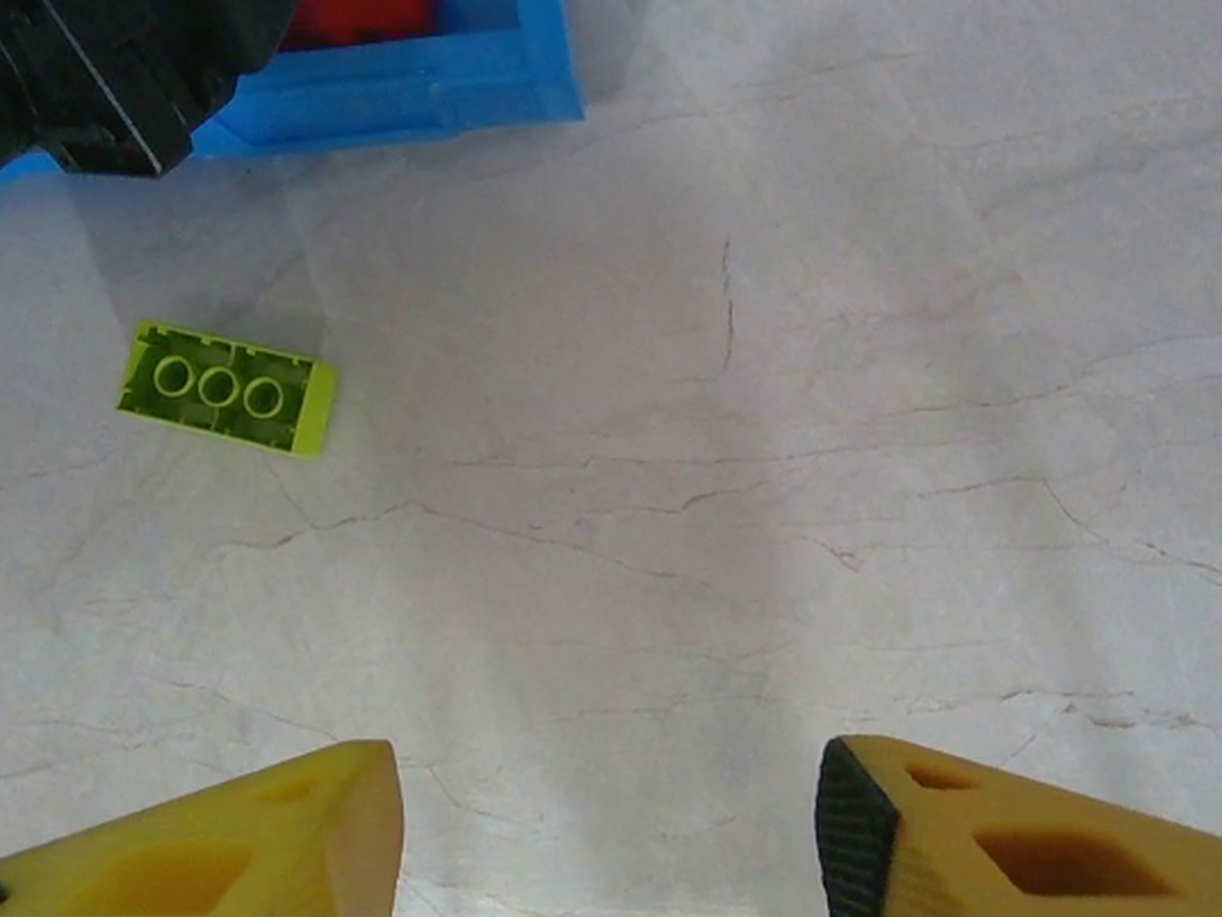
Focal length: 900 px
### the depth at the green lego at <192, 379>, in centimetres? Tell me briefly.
Maybe 29.0 cm.

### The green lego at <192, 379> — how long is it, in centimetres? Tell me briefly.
Looks like 6.8 cm.

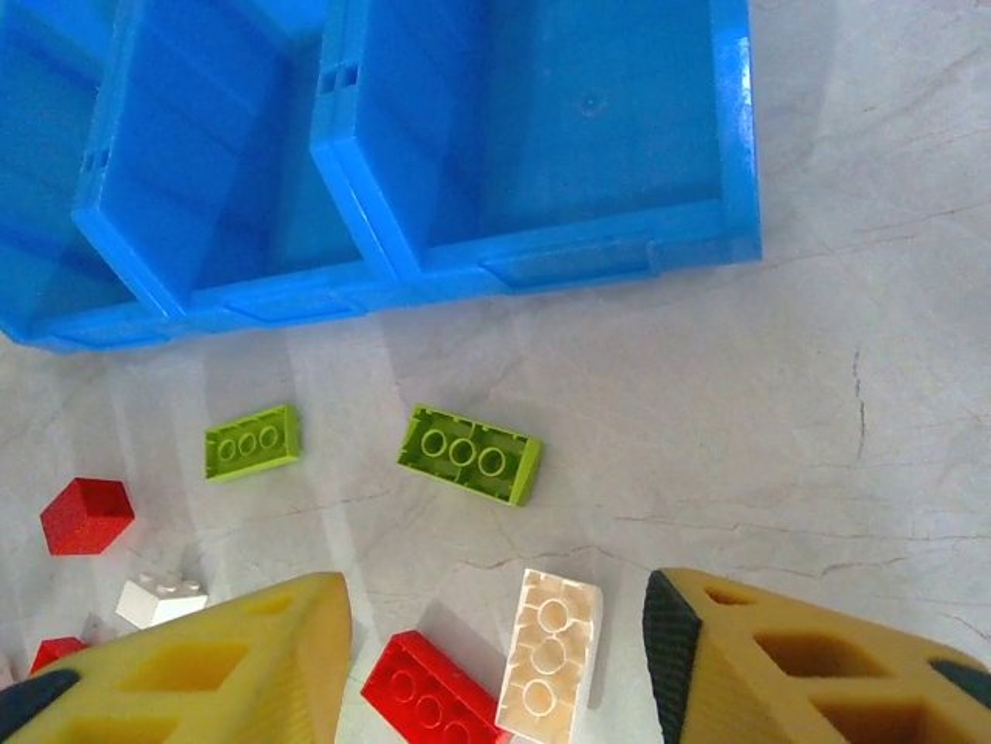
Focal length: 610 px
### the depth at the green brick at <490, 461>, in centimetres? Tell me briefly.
Maybe 28.5 cm.

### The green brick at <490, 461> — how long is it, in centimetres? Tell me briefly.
Looks like 6.7 cm.

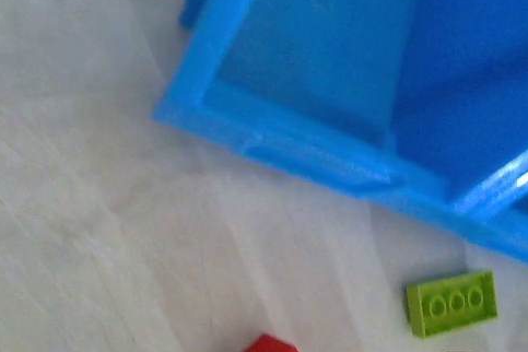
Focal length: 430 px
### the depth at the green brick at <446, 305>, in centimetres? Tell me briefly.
Maybe 26.0 cm.

